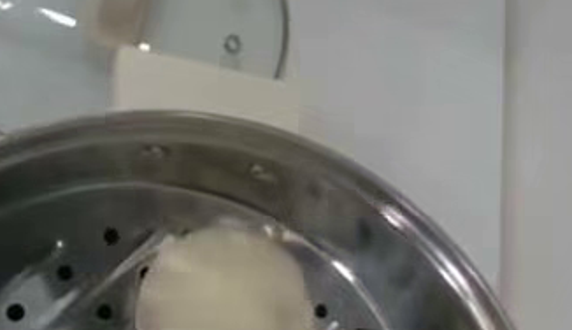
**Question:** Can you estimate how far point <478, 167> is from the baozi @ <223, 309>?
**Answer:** About 0.380 m

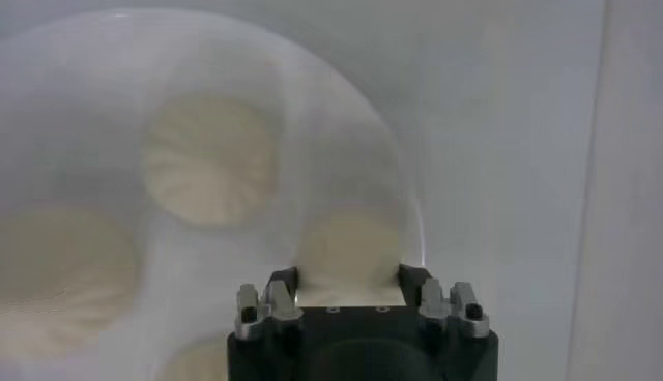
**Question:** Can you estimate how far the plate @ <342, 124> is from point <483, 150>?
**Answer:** About 0.137 m

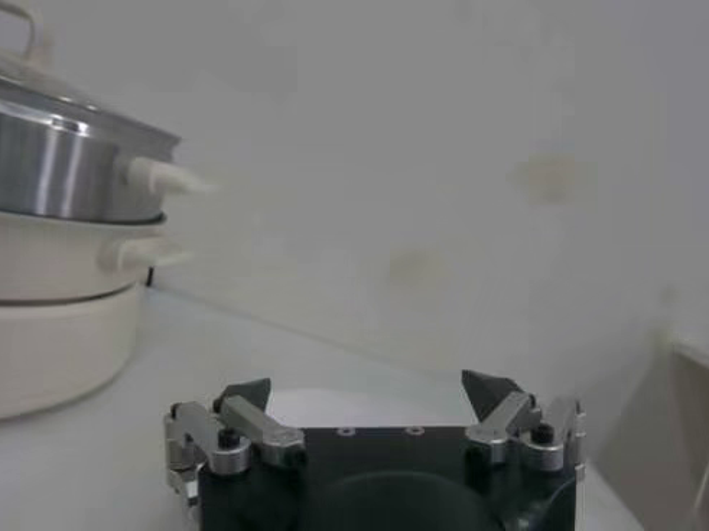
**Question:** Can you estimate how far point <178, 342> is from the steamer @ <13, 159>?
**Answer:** About 0.308 m

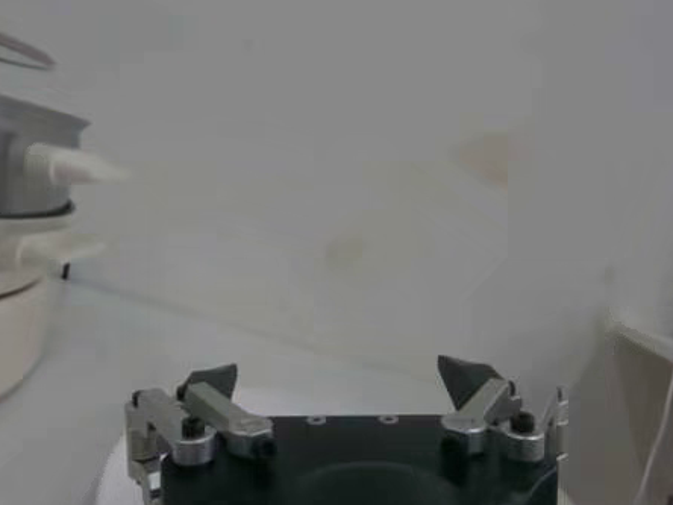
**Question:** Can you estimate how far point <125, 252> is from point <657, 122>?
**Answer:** About 0.764 m

